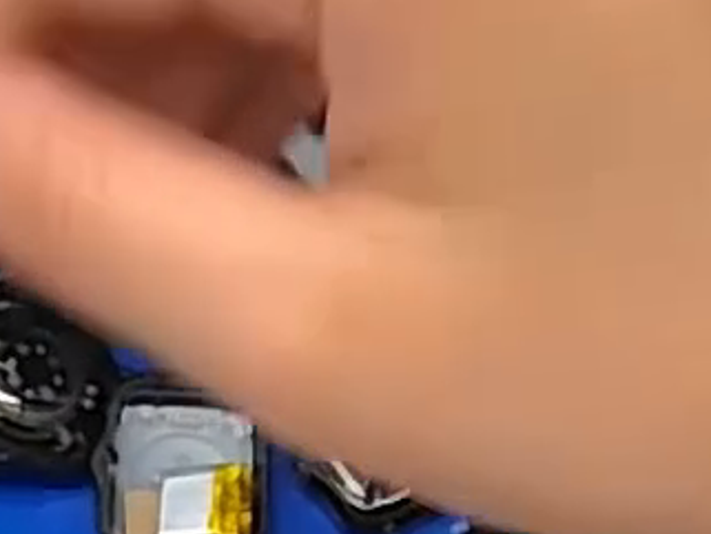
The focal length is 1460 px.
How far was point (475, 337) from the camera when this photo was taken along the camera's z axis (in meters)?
0.127

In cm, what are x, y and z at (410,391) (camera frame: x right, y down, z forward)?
(0.5, 1.1, 12.9)

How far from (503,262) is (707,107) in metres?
0.022

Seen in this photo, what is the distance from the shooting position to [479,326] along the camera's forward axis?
126 mm

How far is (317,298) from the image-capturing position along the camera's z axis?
129 mm

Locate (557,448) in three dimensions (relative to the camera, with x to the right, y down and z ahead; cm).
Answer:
(1.8, 1.6, 13.1)

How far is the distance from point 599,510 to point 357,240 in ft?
0.108

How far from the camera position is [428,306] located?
127 mm

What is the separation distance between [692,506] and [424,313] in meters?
0.030

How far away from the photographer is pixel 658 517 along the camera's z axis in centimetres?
13.4

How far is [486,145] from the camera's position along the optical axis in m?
0.123

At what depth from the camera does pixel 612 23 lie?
0.410 ft

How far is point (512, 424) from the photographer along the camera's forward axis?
5.13 inches

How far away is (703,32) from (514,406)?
0.036 m

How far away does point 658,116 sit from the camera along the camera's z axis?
0.126 meters

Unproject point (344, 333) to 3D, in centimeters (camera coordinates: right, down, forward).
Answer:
(-0.1, 0.6, 12.8)

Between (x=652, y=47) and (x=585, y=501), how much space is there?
0.133ft
